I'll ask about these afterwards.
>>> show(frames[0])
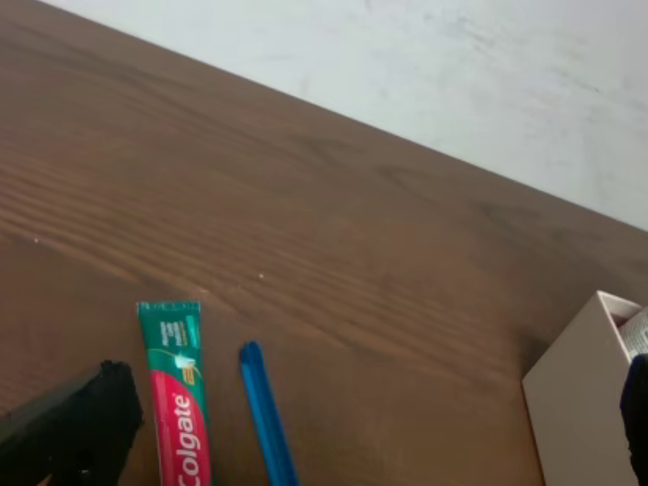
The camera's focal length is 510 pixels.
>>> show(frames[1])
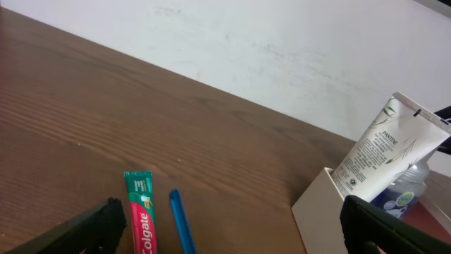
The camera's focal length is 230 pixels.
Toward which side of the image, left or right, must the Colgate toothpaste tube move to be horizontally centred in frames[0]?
right
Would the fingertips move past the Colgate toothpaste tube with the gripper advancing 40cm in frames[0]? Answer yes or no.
yes
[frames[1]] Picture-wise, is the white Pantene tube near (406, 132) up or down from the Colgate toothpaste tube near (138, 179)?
up
